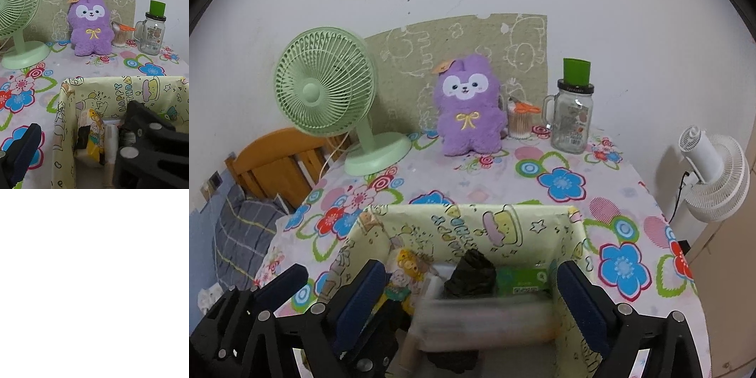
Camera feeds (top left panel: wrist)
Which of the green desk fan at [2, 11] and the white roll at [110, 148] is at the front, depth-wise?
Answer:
The white roll
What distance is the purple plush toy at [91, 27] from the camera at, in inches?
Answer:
15.2 in
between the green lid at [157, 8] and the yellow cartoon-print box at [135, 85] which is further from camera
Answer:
The green lid
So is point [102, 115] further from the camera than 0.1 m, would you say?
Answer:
Yes
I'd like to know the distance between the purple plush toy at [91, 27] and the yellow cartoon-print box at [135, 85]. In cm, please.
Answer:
27.1 cm
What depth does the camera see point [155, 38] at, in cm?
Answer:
40.8 cm
